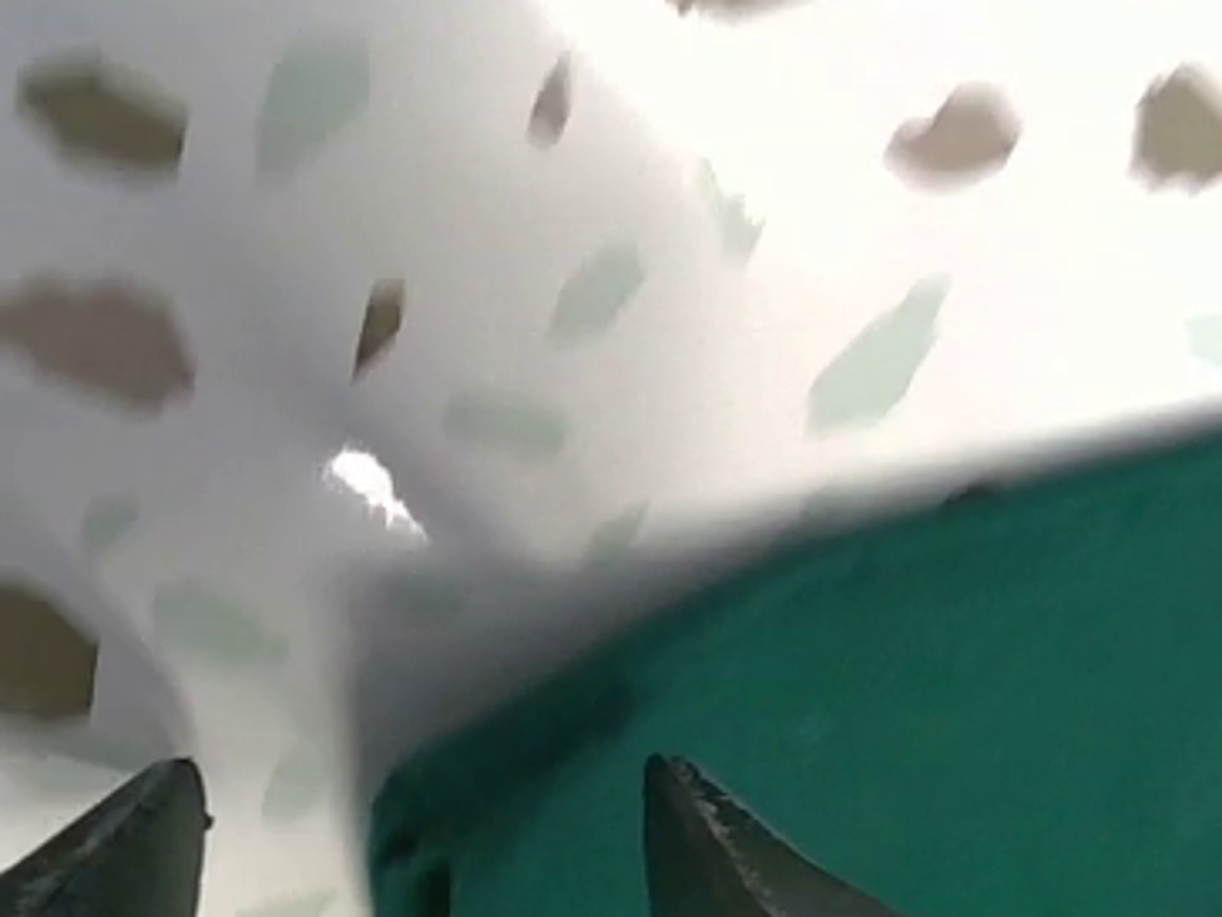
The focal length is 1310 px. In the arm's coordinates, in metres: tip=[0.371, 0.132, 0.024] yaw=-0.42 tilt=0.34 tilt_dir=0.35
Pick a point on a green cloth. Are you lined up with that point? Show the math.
Green cloth: pixel (1183, 730)
Where the gripper would land: (407, 711)
Error right in the picture ≈ 0.119 m
Error up in the picture ≈ -0.029 m
Picture right, in the arm's axes = (cos(yaw), sin(yaw)) = (cos(-0.42), sin(-0.42)) = (0.913, -0.408)
Picture up, in the arm's axes = (-sin(yaw), cos(yaw)) = (0.408, 0.913)
Move = error right × picture right + error up × picture up = 0.119 × (0.913, -0.408) + (-0.029) × (0.408, 0.913) = (0.097, -0.075) m
New position = tip + move = (0.371, 0.132) + (0.097, -0.075) = (0.468, 0.057) m
Length of the move = √(0.097² + (-0.075)²) = 0.123 m
Lined up (within 0.02 m)? 0.123 ≥ 0.02, so no
